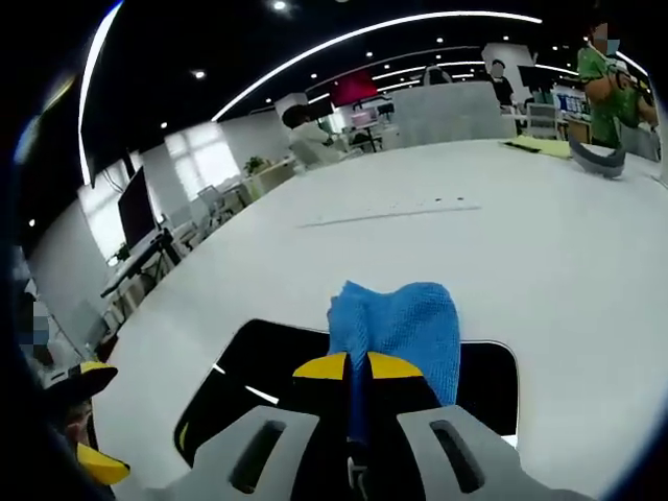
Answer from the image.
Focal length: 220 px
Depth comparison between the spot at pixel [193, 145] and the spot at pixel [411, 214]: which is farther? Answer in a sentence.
I think the spot at pixel [193, 145].
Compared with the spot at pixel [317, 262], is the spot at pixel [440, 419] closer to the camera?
Yes
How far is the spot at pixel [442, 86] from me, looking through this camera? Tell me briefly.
Somewhere near 24.6 inches.
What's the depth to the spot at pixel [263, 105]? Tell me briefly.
175.2 inches, roughly.
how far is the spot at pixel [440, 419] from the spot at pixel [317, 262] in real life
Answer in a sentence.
That's roughly 8.9 inches.
